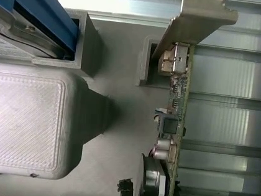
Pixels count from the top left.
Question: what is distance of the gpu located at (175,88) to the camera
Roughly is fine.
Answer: 133 mm.

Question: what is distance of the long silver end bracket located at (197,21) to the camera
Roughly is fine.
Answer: 86 mm.

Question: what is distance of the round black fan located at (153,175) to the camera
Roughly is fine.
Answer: 122 mm.

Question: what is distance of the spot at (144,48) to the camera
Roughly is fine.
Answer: 163 mm.

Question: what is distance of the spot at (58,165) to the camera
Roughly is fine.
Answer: 60 mm.

